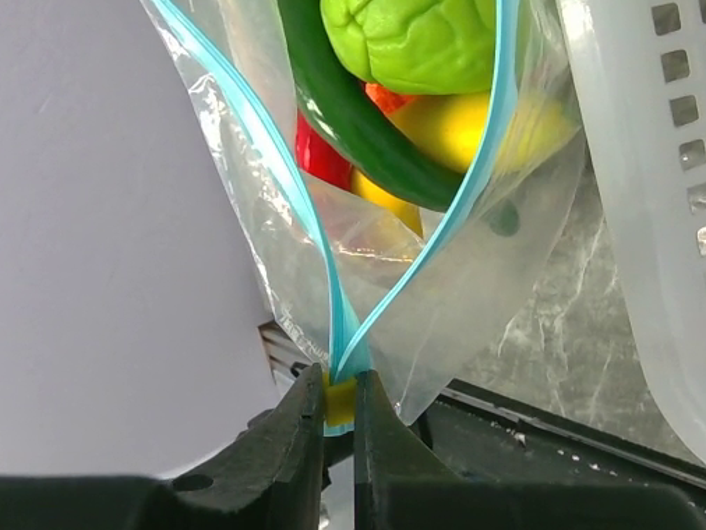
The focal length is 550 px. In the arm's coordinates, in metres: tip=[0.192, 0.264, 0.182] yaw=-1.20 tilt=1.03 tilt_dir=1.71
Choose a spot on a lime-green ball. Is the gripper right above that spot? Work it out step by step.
Lime-green ball: at (413, 32)
Going straight down, the gripper lands at: (404, 355)
Offset right in the picture ≈ -0.044 m
Offset up in the picture ≈ 0.074 m
Picture right, in the arm's axes = (cos(yaw), sin(yaw)) = (cos(-1.20), sin(-1.20)) = (0.362, -0.932)
Picture up, in the arm's axes = (-sin(yaw), cos(yaw)) = (0.932, 0.362)
Move = offset right × picture right + offset up × picture up = -0.044 × (0.362, -0.932) + 0.074 × (0.932, 0.362) = (0.053, 0.068) m
Goal = tip + move = (0.192, 0.264) + (0.053, 0.068) = (0.245, 0.332) m
Distance to move = √(0.053² + 0.068²) = 0.086 m
Lined up (within 0.02 m)? 0.086 ≥ 0.02, so no
